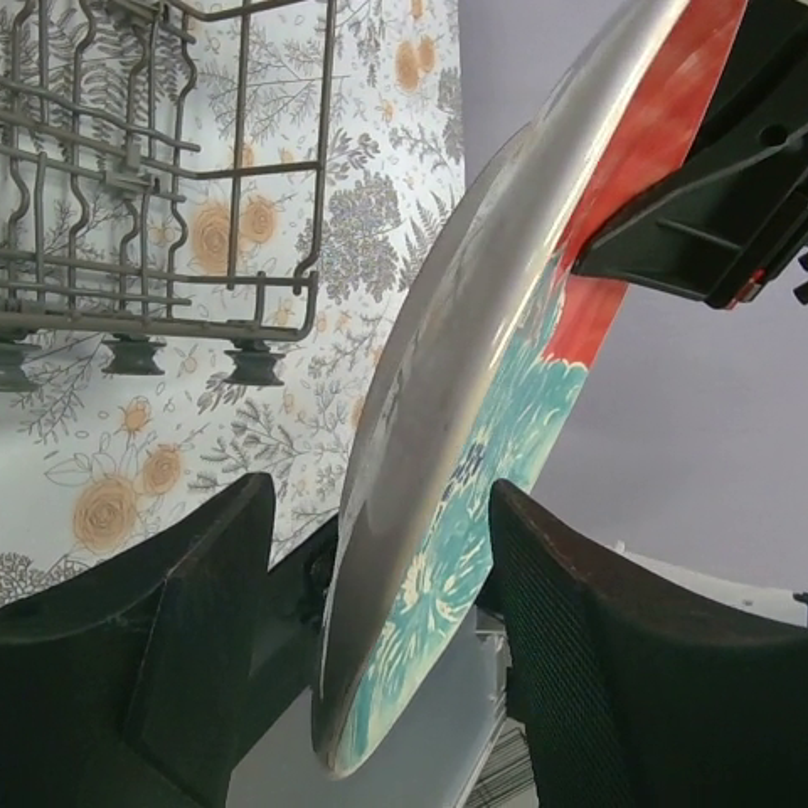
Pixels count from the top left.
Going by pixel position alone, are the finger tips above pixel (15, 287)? No
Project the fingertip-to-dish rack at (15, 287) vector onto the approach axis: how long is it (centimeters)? 14 centimetres
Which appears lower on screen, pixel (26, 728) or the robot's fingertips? Pixel (26, 728)
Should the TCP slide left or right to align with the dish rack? Left
